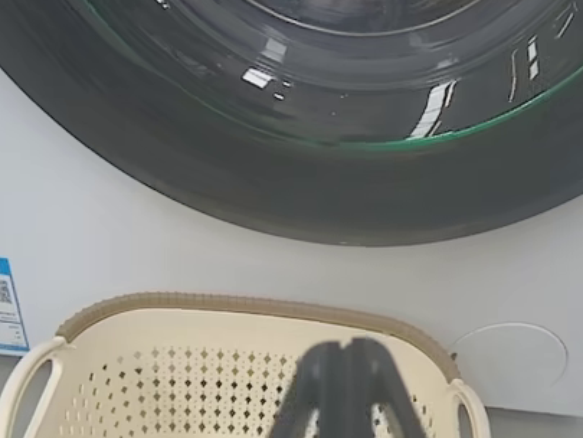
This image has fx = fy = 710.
Question: Guess how far the spot at x=372, y=179 is from the lens. A rough figure will do. Spell it out.
Answer: Forty-three centimetres

Question: Say the depth of the spot at x=570, y=39. A rough figure will do. Spell it out.
Answer: Thirty-eight centimetres

Question: What depth does the camera see the spot at x=398, y=280 at? A rough figure will do. Spell it out.
Answer: Fifty-two centimetres

